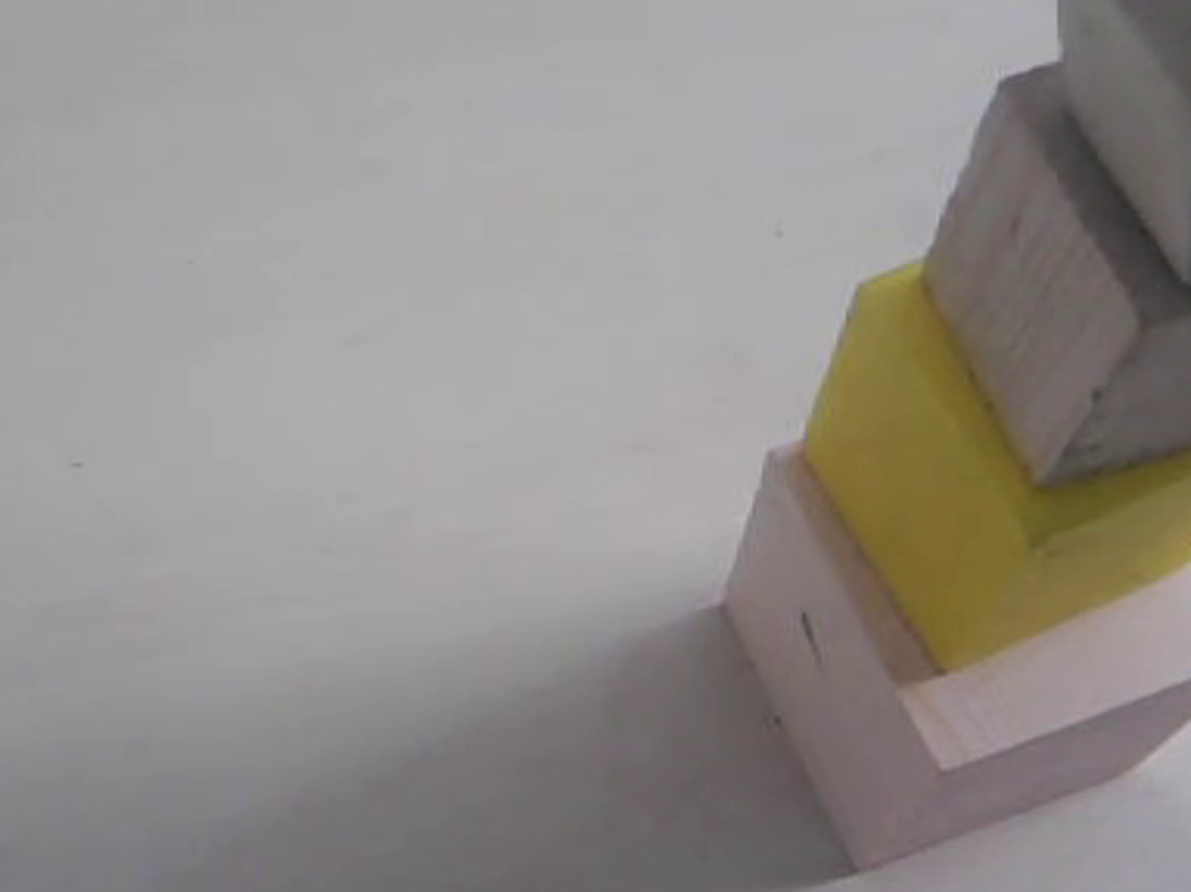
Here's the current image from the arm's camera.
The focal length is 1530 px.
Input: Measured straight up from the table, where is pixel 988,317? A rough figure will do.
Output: 160 millimeters.
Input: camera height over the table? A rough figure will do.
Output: 368 millimeters.
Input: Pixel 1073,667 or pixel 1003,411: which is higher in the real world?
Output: Pixel 1003,411.
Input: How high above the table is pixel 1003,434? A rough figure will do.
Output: 141 millimeters.
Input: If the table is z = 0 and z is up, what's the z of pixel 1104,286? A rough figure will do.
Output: 184 millimeters.
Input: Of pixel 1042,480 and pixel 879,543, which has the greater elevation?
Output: Pixel 1042,480.
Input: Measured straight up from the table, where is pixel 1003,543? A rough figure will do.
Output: 130 millimeters.
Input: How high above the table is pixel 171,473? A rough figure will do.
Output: 0 millimeters.
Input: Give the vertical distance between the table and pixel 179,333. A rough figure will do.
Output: 0 millimeters.
